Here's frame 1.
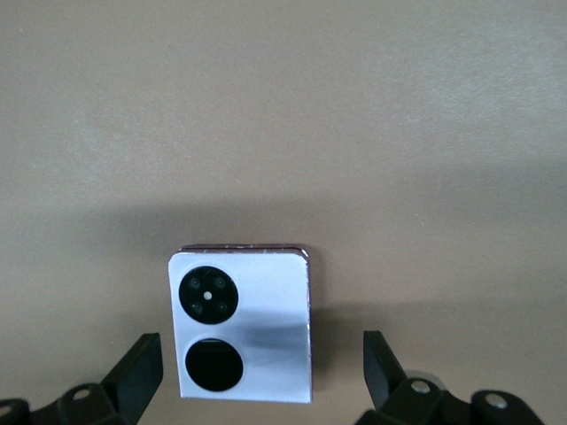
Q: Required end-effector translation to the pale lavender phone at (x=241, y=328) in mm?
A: left 11, then up 3, then forward 5
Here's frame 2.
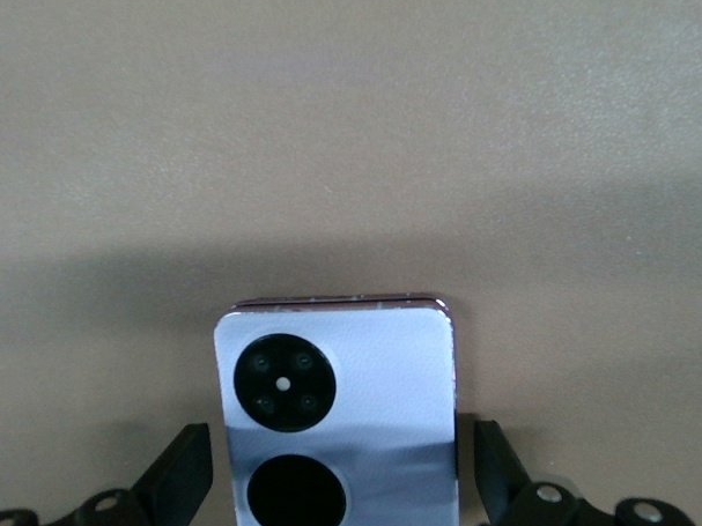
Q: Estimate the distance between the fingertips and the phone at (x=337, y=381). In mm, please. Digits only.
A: 47
